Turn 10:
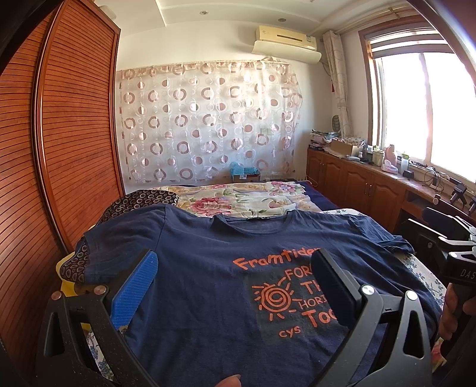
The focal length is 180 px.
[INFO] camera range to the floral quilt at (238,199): 1253mm
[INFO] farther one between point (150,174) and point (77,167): point (150,174)
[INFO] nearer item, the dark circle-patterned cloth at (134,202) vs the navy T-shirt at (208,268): the navy T-shirt
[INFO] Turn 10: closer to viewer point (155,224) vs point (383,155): point (155,224)
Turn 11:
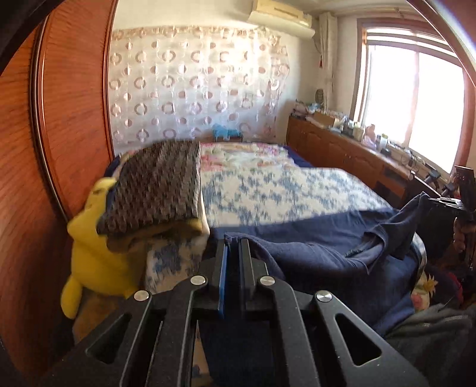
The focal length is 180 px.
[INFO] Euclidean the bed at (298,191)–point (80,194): 881mm
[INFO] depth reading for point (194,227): 271mm
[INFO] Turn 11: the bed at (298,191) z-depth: 457mm
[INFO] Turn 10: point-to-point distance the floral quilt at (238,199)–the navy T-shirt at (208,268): 963mm
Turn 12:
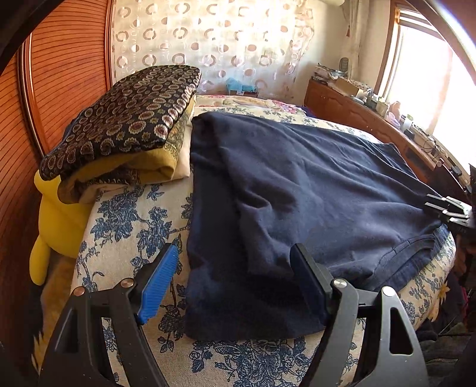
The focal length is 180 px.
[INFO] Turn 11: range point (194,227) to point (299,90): 2477mm
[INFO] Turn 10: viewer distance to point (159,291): 241mm
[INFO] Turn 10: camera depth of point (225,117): 1910mm
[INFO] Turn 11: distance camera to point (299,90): 2015mm
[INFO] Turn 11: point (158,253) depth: 264mm
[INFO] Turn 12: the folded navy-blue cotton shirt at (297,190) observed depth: 159mm
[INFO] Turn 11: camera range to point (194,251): 272mm
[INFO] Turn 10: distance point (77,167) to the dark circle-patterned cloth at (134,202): 582mm
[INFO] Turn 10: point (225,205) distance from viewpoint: 1191mm
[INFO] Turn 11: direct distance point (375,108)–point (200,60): 1997mm
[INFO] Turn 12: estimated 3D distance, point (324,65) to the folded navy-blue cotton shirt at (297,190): 2438mm
